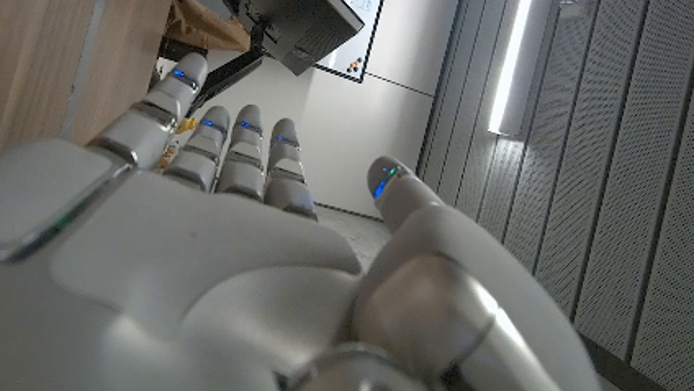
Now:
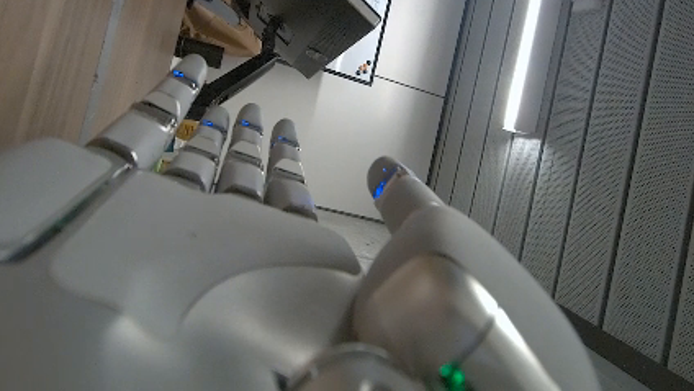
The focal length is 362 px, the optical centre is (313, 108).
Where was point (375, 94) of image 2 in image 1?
[366, 91]
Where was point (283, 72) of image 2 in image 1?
[274, 69]
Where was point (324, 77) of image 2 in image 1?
[316, 74]
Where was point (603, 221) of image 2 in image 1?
[578, 224]
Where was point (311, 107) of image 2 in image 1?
[302, 103]
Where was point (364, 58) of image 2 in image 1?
[355, 55]
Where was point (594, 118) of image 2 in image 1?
[575, 124]
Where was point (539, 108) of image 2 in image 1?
[523, 111]
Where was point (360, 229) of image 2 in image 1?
[347, 224]
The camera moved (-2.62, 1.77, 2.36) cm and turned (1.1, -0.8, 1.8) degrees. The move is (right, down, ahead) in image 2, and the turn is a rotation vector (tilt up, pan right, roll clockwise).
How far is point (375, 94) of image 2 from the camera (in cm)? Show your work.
In image 1: (366, 91)
Lens distortion: small
Corrected for the turn = (366, 91) rotated by (-1.1, 0.8, -1.8) degrees = (371, 96)
Disparity in x = 371 - 375 = -4 px, too small to triangulate
Depth ~ 247.3 cm
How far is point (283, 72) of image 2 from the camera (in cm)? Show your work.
In image 1: (274, 69)
Lens distortion: small
Corrected for the turn = (274, 69) rotated by (-1.1, 0.8, -1.8) degrees = (278, 77)
Disparity in x = 278 - 283 = -5 px, too small to triangulate
Depth ~ 232.6 cm
